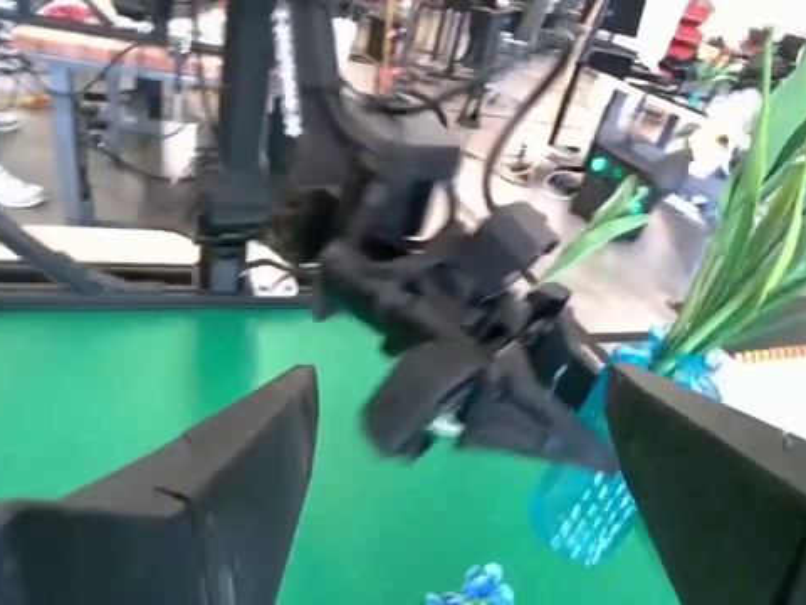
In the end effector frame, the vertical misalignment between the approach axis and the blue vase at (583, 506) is seventeen centimetres down.
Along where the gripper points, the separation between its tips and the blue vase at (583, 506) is sixteen centimetres.
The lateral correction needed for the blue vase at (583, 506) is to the right.
